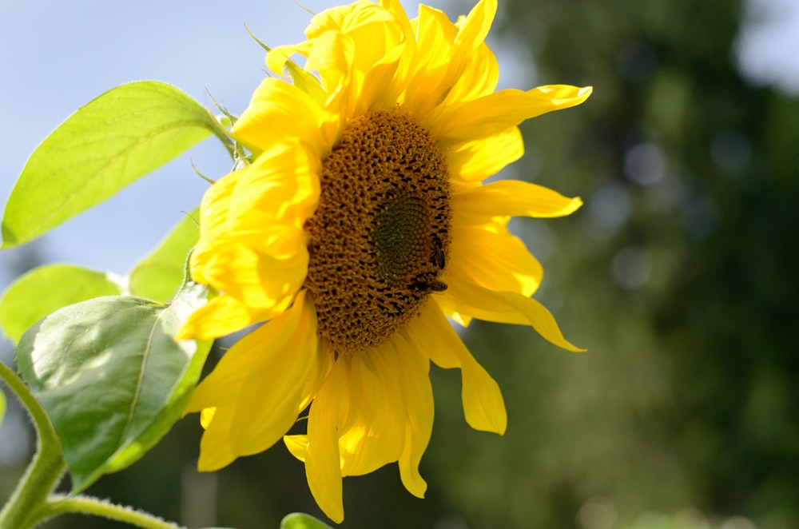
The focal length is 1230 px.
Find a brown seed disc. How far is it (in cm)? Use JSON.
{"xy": [376, 228], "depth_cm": 50.8}
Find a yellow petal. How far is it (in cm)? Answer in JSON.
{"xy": [276, 376], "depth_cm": 44.4}
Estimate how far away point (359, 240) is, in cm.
49.1
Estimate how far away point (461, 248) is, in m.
0.544
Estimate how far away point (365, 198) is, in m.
0.498
